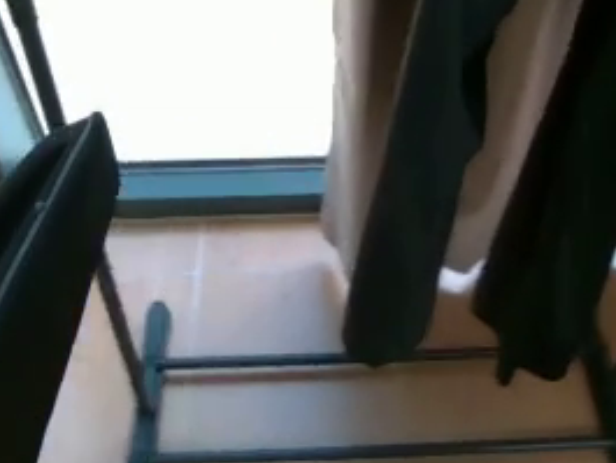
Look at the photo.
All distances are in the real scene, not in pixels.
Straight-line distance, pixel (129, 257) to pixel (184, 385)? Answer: 31.8 cm
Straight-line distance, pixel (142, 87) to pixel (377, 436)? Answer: 78.0 cm
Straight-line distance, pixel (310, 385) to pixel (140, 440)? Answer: 28.9 cm
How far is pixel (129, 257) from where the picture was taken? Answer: 152.1 cm
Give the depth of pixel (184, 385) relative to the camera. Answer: 133.3 cm
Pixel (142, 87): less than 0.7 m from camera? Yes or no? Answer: no
